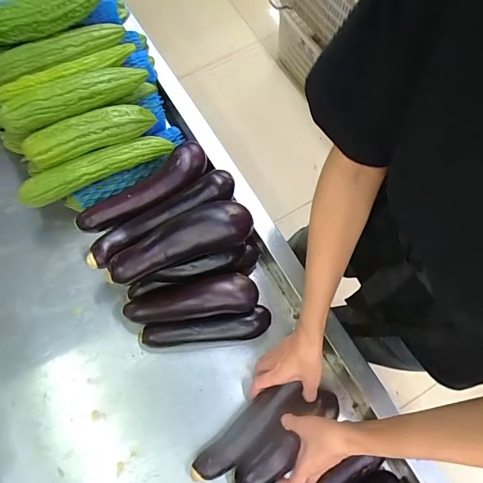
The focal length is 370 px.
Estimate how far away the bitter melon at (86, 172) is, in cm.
61.7
